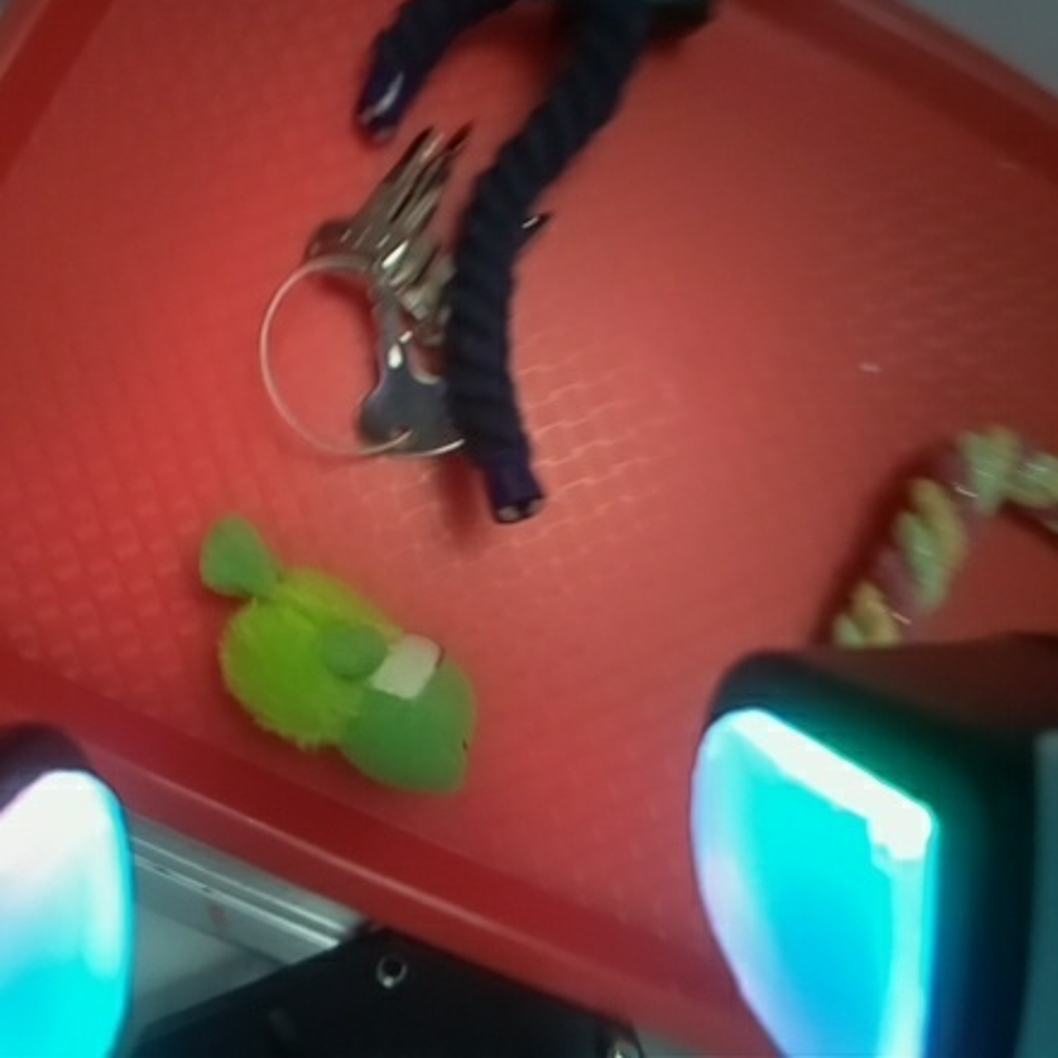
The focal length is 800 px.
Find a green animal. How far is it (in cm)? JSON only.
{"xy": [320, 663], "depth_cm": 16.2}
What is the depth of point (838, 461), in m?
0.217
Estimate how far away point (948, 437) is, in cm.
22.2
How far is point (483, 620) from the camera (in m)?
0.202
